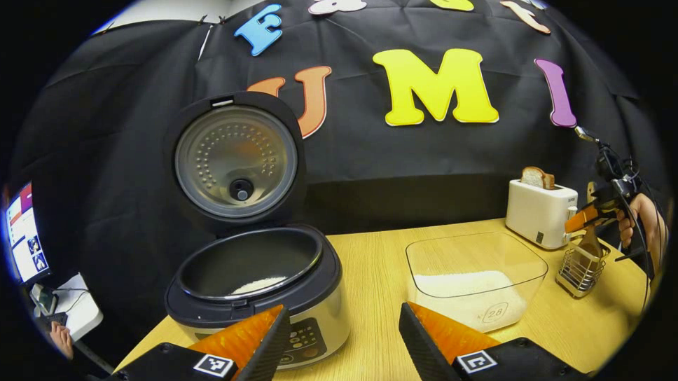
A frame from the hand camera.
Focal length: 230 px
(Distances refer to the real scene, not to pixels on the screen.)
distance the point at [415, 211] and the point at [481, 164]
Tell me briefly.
Looks like 24.9 centimeters.

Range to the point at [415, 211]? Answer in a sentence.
It's roughly 61.1 centimeters from the lens.

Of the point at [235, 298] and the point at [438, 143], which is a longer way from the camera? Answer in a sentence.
The point at [438, 143] lies farther out.

